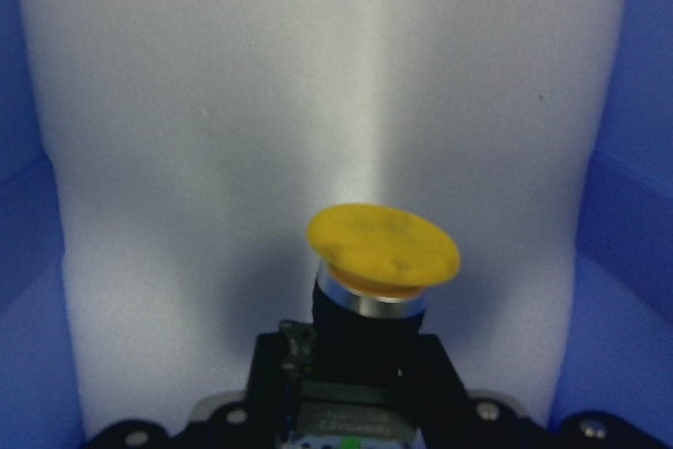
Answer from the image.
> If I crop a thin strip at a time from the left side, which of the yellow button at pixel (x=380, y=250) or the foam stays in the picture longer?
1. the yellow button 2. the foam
1
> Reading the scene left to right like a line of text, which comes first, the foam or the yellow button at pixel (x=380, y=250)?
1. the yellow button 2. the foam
2
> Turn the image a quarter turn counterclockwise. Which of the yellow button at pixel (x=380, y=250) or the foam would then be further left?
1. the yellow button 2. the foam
2
